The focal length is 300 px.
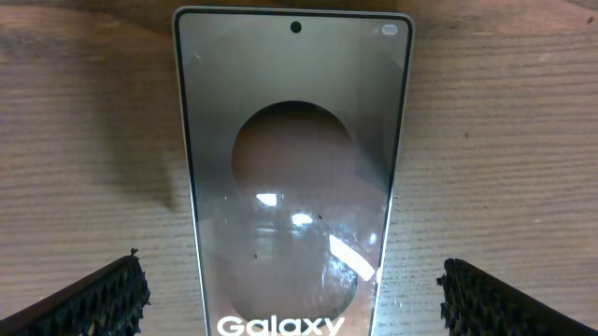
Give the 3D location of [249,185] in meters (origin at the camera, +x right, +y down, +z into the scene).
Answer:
(-0.019, 0.006, 0.114)

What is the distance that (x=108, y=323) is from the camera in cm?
7.9

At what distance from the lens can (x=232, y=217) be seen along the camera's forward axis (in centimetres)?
11.8

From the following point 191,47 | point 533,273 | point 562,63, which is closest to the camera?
point 191,47

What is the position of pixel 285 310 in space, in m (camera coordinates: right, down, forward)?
(-0.007, 0.063, 0.135)

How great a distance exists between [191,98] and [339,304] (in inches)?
4.20

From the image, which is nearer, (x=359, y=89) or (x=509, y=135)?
(x=359, y=89)

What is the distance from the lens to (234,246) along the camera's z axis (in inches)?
4.84

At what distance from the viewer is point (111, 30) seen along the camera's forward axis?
101mm

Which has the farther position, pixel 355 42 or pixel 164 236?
pixel 164 236

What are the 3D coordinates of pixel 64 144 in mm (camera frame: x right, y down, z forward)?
(-87, -9, 112)

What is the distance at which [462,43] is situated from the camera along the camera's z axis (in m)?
0.112

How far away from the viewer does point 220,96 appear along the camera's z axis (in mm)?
102

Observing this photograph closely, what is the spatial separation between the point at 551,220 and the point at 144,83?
0.186 metres

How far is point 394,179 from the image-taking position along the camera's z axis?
0.420ft

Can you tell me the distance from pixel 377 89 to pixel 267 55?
0.039 meters

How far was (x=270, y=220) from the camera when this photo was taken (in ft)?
0.392

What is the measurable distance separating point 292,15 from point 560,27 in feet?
0.332

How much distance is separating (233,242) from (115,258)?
0.053 m

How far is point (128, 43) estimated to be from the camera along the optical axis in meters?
0.103

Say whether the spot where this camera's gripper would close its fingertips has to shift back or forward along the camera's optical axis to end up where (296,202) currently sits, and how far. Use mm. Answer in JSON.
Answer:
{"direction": "forward", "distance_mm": 22}

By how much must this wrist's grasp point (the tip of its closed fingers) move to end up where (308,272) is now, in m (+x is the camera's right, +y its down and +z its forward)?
(0.005, 0.010, 0.034)

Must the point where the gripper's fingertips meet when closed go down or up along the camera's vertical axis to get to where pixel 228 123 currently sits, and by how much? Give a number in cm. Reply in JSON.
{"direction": "up", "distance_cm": 4.9}

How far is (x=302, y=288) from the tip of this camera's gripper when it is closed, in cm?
4.1

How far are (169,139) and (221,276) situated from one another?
0.199 ft

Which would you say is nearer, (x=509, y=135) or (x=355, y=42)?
(x=355, y=42)

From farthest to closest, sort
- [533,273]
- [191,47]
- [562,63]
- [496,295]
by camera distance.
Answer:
[533,273], [562,63], [191,47], [496,295]
